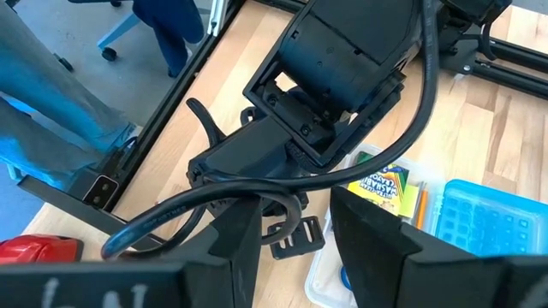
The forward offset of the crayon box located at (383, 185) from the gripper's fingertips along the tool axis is 23.2 cm.
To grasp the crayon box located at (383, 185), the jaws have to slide right.
